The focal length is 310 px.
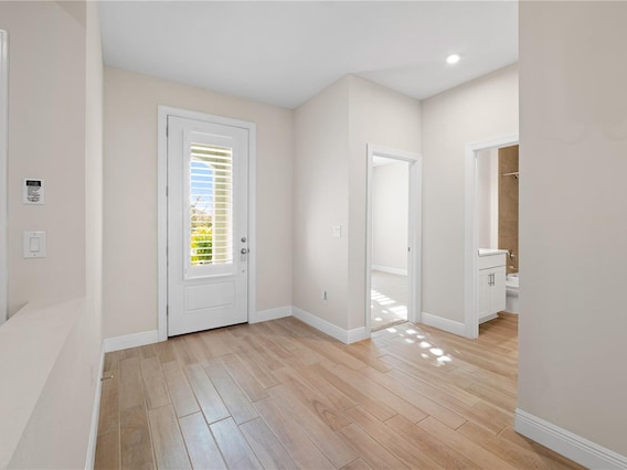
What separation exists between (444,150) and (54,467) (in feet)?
12.8

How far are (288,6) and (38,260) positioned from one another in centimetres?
220

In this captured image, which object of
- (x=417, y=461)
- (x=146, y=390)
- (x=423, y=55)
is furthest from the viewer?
(x=423, y=55)

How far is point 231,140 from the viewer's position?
145 inches

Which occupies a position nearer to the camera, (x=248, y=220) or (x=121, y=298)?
(x=121, y=298)

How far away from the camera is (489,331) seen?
351 cm

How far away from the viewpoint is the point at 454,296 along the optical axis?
3.47m

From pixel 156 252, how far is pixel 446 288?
327cm

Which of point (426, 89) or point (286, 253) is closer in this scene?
point (426, 89)

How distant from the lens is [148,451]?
1743 millimetres

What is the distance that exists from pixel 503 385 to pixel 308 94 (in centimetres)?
352

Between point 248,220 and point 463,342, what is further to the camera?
point 248,220

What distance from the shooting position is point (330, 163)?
344 cm

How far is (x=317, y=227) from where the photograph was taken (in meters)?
3.71

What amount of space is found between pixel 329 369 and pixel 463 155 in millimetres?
2664

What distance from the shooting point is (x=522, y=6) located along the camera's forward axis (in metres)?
1.83

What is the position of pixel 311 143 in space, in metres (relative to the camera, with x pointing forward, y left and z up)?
(3.79, 0.02, 1.13)

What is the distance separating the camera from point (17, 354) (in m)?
0.94

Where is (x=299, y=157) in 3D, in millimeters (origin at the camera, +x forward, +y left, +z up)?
(4048, 178, 1030)

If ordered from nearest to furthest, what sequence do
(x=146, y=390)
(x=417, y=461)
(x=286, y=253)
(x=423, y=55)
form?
(x=417, y=461)
(x=146, y=390)
(x=423, y=55)
(x=286, y=253)

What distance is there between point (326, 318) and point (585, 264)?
2.48 meters

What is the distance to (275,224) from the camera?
406cm

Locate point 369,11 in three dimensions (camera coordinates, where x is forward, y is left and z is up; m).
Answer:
(2.23, -0.41, 1.64)
